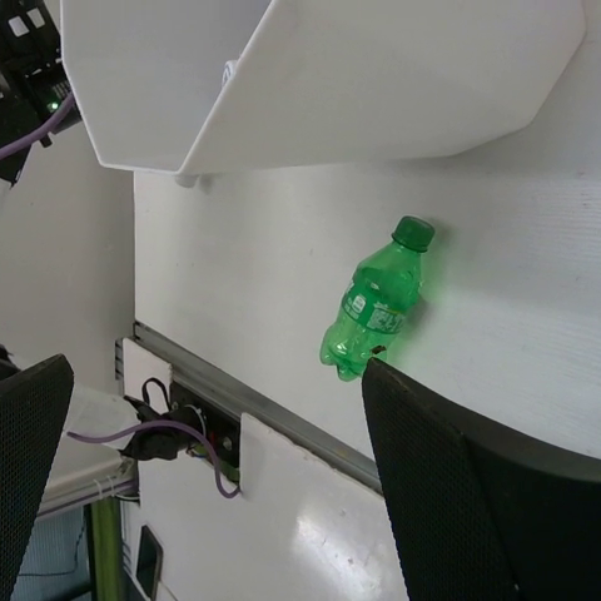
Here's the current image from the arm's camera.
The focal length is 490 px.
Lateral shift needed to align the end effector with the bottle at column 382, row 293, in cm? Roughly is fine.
That's 13 cm right.
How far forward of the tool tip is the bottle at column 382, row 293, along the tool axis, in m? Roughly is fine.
The bottle at column 382, row 293: 0.19 m.
